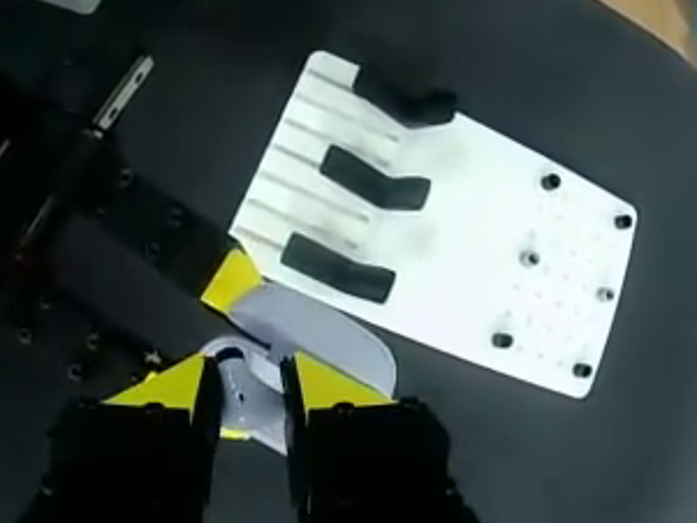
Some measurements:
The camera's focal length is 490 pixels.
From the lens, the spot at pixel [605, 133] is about 36.8 cm away.
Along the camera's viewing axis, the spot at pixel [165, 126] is 30.4 cm out.
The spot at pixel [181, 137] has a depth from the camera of 30.5 cm.
